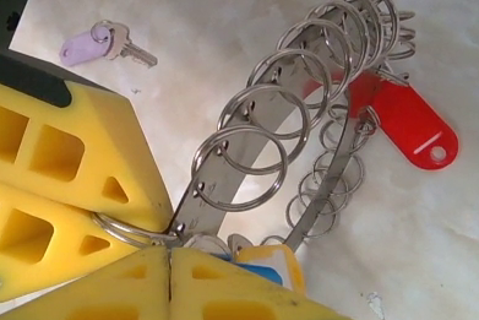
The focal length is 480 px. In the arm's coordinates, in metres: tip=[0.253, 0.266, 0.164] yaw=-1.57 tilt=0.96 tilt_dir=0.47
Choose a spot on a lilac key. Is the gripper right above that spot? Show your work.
Lilac key: pixel (80, 49)
Spot straight below the gripper: (355, 276)
Gap right in the image: about -0.169 m
Gap up in the image: about 0.154 m
Image right, in the arm's axes = (cos(yaw), sin(yaw)) = (cos(-1.57), sin(-1.57)) = (0.001, -1.000)
Image up, in the arm's axes = (-sin(yaw), cos(yaw)) = (1.000, 0.001)
Move = gap right * image right + gap up * image up = -0.169 * (0.001, -1.000) + 0.154 * (1.000, 0.001) = (0.154, 0.169) m
Target = tip + move = (0.253, 0.266) + (0.154, 0.169) = (0.407, 0.435) m
Distance to move = sqrt(0.154^2 + 0.169^2) = 0.229 m
Lined up (within 0.02 m)? 0.229 >= 0.02, so no
